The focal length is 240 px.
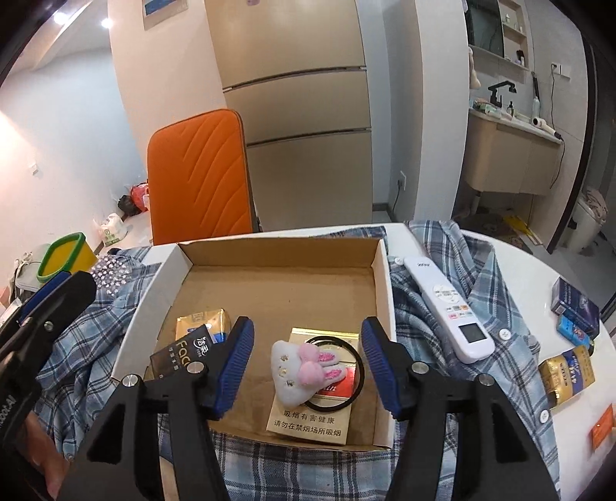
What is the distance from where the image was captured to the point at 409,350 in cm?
17.6

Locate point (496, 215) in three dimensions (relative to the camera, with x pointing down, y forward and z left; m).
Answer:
(-0.366, 1.451, -1.539)

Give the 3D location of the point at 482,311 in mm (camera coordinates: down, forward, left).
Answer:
(50, 183, -173)

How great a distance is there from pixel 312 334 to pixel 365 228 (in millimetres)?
176

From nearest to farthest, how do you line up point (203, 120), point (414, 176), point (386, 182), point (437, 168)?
point (203, 120), point (437, 168), point (414, 176), point (386, 182)

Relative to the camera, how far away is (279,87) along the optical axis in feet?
2.17

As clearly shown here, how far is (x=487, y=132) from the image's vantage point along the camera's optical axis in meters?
0.75

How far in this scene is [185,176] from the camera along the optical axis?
18.98 inches

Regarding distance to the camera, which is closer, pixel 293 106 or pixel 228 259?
pixel 228 259

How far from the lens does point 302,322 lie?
0.22 meters

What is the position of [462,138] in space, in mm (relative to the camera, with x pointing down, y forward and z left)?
(-550, 801, -704)

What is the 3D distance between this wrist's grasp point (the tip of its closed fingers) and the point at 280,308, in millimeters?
104

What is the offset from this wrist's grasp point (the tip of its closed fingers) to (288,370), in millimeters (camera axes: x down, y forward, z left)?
(33, 9, 13)

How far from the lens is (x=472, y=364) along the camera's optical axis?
5.36 inches

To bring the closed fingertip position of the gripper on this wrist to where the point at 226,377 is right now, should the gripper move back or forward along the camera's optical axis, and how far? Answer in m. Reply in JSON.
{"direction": "back", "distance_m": 0.054}

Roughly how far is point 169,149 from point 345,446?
63.1 cm

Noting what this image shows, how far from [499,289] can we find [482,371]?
10.7cm

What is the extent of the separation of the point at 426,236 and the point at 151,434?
316 millimetres

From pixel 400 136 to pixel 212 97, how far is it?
3.597 ft

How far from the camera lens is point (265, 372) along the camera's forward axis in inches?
7.32

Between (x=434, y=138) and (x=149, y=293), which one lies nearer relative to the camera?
(x=149, y=293)

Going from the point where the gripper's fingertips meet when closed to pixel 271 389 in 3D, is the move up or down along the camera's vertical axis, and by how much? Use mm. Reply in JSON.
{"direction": "down", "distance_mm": 71}

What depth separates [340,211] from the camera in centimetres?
103.0

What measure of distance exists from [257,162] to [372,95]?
818 mm

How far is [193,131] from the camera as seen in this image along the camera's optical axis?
418 mm

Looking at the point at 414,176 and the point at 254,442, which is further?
the point at 414,176

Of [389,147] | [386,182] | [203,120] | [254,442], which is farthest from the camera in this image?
[386,182]
